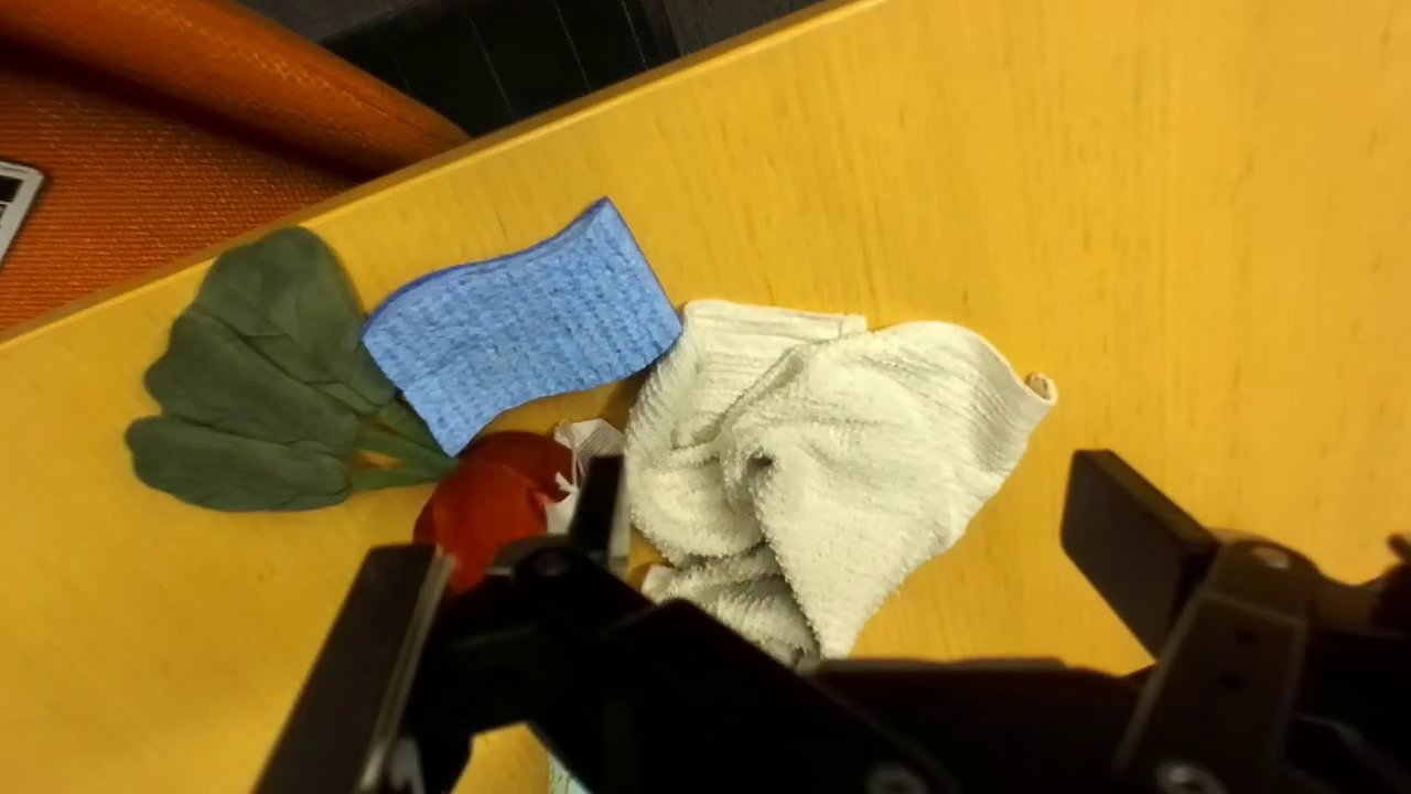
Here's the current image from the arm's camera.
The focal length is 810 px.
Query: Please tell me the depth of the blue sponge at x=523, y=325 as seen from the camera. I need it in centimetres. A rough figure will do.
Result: Approximately 31 cm.
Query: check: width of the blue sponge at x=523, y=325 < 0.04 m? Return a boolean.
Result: False
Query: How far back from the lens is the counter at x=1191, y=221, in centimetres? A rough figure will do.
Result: Estimated at 37 cm.
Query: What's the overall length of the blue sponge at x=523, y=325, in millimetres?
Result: Roughly 108 mm at its longest.
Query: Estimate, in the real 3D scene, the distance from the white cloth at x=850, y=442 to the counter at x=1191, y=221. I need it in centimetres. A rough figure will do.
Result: 19 cm or so.
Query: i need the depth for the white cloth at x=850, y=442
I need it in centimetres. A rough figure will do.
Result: 35 cm or so.
